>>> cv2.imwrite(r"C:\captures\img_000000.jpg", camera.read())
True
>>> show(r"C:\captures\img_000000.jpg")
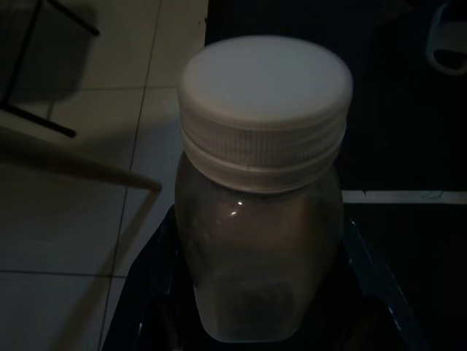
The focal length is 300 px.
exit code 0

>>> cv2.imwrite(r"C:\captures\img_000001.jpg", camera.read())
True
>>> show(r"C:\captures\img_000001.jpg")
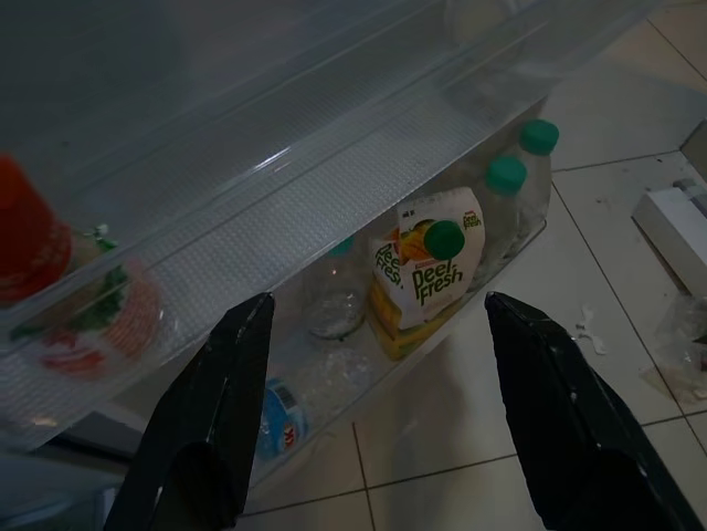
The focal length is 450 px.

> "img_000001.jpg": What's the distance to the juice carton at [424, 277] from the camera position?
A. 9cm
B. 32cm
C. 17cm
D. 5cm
B
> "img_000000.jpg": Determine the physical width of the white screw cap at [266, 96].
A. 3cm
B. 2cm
A
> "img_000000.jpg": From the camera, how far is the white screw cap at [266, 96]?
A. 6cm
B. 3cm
A
